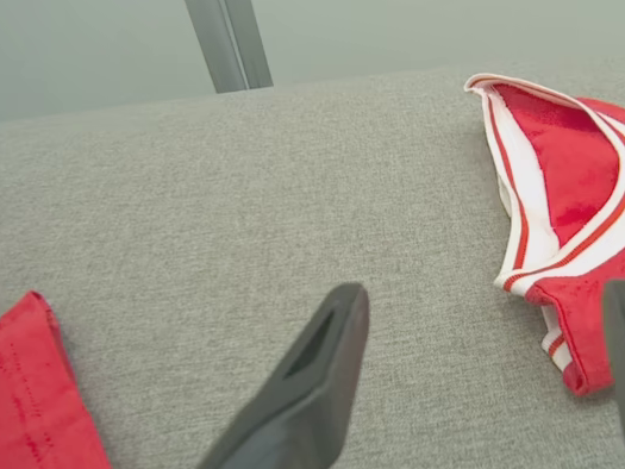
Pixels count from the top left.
What's the depth of the surface at (223,242) in this frame? Reply in plain English. 29.4 cm from the camera.
Is it the case that the surface at (401,449) lies farther from the camera than the surface at (416,300)? True or false? false
In terms of distance from the camera, does the surface at (410,63) exceed the surface at (360,214)? True or false? true
Range to the surface at (558,294)? Reply in plain English. Approximately 18.6 cm.
